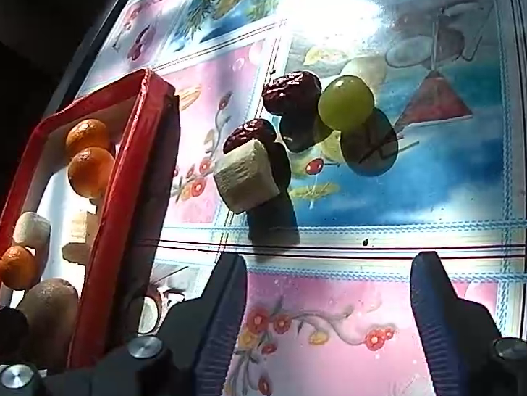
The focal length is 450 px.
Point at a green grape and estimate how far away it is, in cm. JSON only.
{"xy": [349, 101], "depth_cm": 19.4}
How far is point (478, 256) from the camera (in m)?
0.149
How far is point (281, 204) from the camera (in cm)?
20.7
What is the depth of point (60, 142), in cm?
37.3
